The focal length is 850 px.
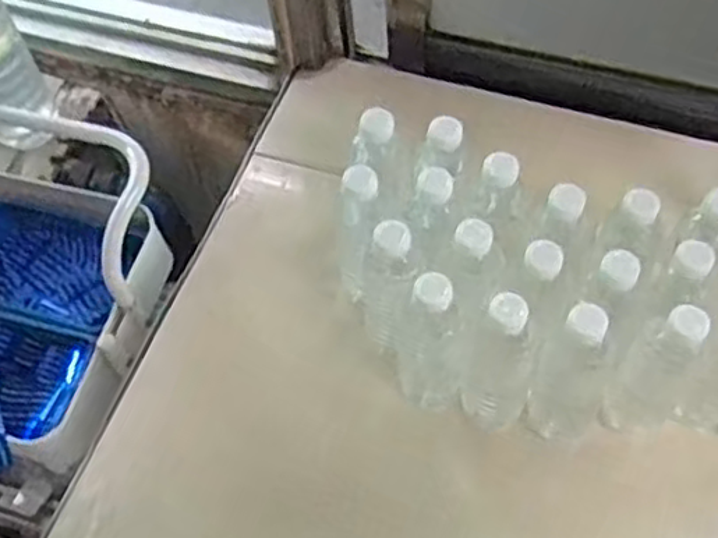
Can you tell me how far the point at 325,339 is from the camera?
2.596 ft

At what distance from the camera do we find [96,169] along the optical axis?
1101 millimetres

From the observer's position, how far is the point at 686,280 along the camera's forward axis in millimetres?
658

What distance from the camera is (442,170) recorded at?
67.6 cm

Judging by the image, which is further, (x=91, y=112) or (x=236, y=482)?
(x=91, y=112)

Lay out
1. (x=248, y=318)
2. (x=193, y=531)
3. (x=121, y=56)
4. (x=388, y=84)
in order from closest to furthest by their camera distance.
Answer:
1. (x=193, y=531)
2. (x=248, y=318)
3. (x=388, y=84)
4. (x=121, y=56)

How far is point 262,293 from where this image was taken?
82.4 centimetres

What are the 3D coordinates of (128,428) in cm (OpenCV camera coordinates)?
(-20.8, 14.4, 77.0)

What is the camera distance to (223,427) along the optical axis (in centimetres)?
76.7

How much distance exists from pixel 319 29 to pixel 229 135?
21.5cm

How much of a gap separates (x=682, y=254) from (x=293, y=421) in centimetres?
35.9

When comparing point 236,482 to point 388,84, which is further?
point 388,84

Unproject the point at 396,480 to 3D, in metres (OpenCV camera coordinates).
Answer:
(0.033, 0.182, 0.731)

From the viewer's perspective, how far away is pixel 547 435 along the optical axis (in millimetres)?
744

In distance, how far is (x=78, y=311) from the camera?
1.011 meters

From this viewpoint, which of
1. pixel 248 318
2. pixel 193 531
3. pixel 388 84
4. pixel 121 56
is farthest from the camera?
pixel 121 56

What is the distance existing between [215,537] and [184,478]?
0.195ft

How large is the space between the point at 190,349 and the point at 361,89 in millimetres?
344

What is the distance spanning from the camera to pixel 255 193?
2.958 feet

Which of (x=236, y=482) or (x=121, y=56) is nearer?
(x=236, y=482)

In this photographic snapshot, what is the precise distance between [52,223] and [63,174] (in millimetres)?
87

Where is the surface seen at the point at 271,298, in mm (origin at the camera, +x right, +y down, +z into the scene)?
(-85, 29, 819)

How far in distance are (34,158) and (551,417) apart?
73.4 centimetres
